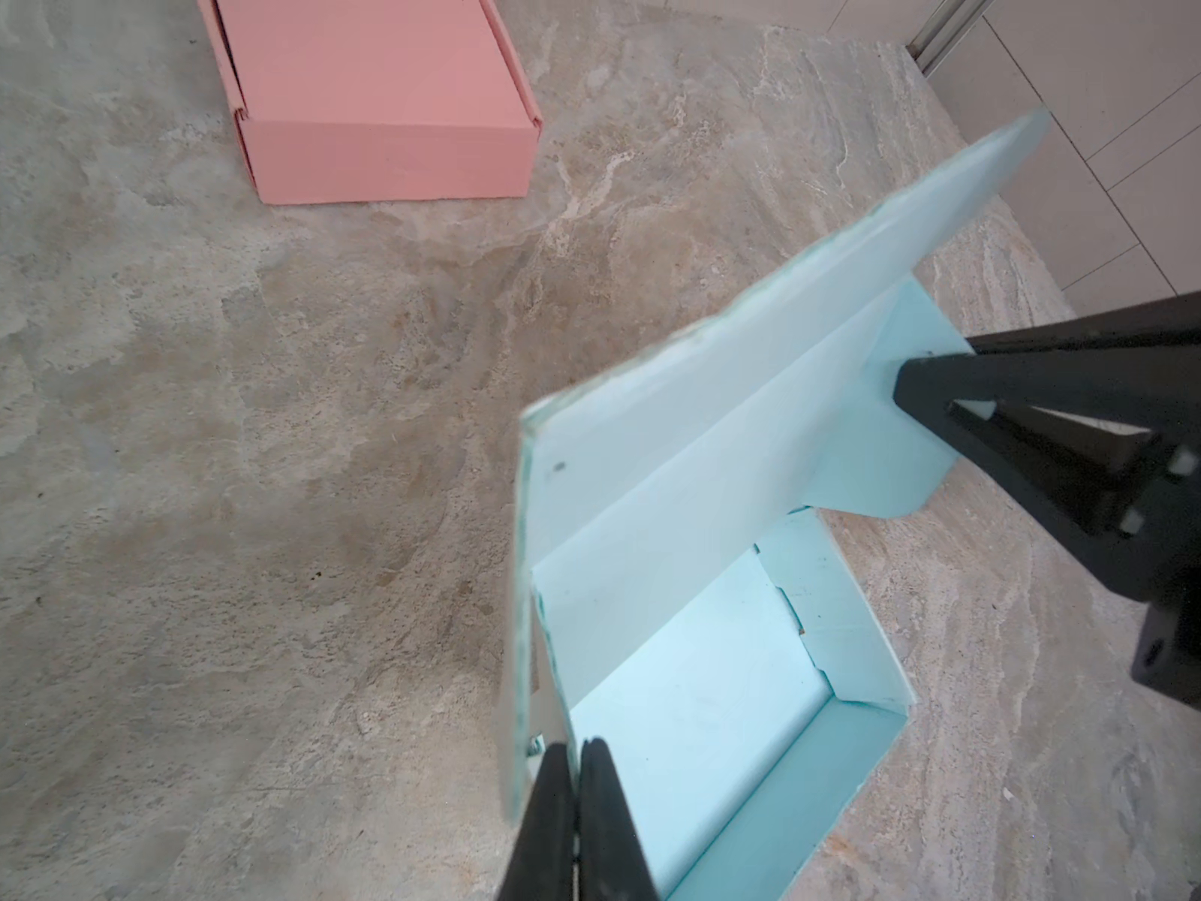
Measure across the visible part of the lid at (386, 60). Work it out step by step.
True size ≈ 14.0 cm
Edge pixels: (231, 57), (506, 63)
Apparent size = √((506 - 231)² + (63 - 57)²) = 275 px
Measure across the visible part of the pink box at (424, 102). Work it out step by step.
True size ≈ 15.2 cm
Edge pixels: (229, 102), (534, 102)
Apparent size = 534 - 229 = 305 px
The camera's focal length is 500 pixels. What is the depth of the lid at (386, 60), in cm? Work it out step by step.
Depth = focal length × true size / apparent size = 500 × 14.0 / 275 = 25.5 cm
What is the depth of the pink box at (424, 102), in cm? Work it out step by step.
Depth = focal length × true size / apparent size = 500 × 15.2 / 305 = 24.9 cm
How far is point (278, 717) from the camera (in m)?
0.194
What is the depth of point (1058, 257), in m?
0.557
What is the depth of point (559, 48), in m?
0.383
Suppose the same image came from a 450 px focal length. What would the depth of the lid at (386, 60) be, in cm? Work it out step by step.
Depth = focal length × true size / apparent size = 450 × 14.0 / 275 = 22.9 cm
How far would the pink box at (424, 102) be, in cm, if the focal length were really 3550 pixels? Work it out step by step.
Depth = focal length × true size / apparent size = 3550 × 15.2 / 305 = 176.9 cm
